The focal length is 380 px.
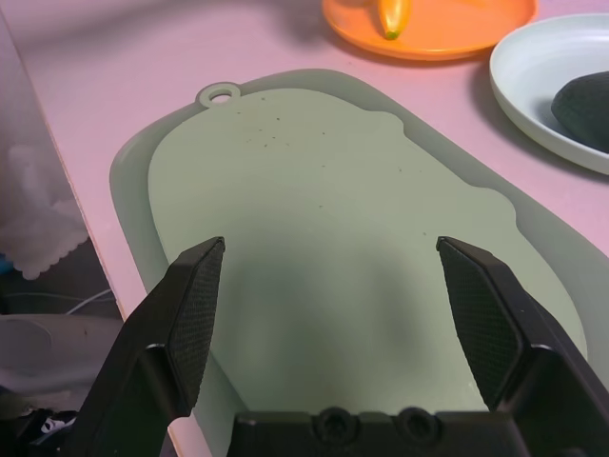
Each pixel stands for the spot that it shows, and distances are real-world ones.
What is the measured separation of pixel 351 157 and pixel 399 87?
3.68 inches

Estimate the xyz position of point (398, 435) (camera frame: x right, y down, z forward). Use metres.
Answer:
(0.016, 0.034, 0.060)

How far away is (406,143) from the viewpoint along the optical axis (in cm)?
25.9

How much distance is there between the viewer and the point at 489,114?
0.272m

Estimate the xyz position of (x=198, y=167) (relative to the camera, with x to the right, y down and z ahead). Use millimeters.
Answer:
(-70, -42, 259)

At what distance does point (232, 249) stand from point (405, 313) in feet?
0.328

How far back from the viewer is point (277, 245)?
21.4 cm

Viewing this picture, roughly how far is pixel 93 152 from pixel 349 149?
192mm

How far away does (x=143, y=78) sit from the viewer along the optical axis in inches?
13.51

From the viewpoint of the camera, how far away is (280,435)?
6.1 centimetres

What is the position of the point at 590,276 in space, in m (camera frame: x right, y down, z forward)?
(0.148, 0.025, 0.188)

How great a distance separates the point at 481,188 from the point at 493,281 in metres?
0.152

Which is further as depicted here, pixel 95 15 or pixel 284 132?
pixel 95 15

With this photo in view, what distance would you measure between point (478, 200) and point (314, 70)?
0.185m

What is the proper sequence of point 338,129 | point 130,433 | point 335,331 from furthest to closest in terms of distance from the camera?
point 338,129, point 335,331, point 130,433

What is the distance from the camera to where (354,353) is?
0.568 ft

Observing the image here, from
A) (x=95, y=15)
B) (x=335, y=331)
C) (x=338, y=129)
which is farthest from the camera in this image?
(x=95, y=15)

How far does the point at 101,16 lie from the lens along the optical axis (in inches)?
17.46

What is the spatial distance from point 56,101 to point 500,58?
37.8 centimetres

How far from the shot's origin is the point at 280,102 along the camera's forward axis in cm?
29.8

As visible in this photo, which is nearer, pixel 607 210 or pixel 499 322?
pixel 499 322

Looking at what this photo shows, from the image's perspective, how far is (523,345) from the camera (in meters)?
0.078

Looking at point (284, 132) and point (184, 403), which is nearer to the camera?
point (184, 403)
